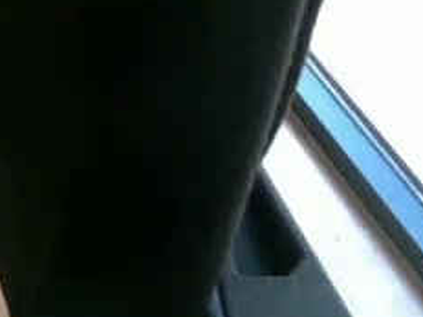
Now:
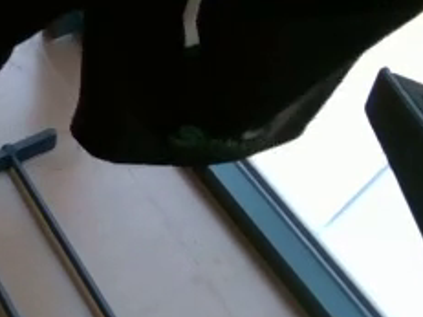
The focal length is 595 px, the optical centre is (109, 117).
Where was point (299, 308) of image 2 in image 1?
out of view
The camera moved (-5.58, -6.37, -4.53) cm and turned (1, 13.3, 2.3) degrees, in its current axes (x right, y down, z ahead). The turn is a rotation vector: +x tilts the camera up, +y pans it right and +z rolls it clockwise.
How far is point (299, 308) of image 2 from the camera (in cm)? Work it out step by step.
In image 1: out of view, so can't triangulate
Depth by eye ~ 128.3 cm
